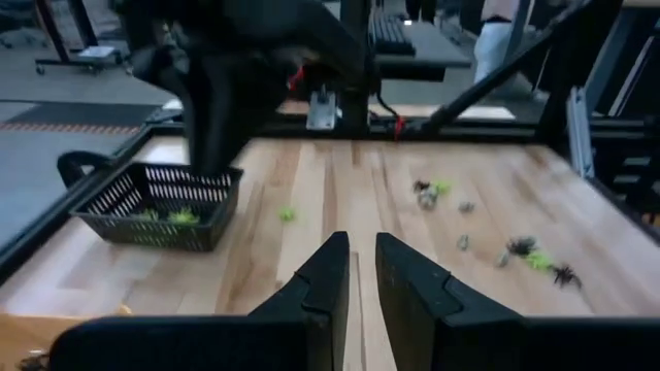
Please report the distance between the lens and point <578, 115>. approximately 54.2 centimetres
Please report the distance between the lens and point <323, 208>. approximately 44.4 centimetres
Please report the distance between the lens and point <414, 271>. approximately 7.7 centimetres
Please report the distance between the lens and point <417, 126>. approximately 59.9 centimetres
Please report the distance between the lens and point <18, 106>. approximately 277.3 centimetres
